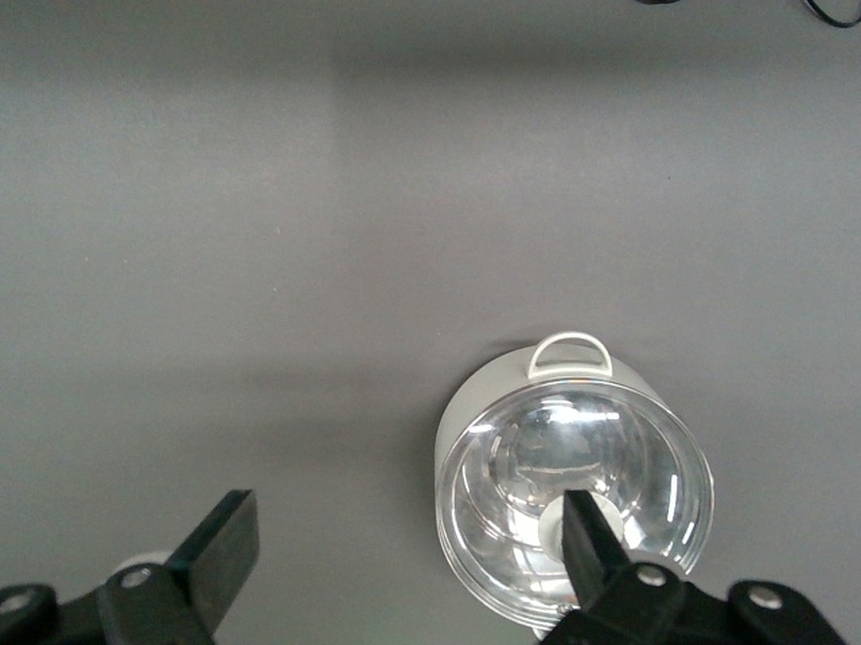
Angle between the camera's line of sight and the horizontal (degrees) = 80
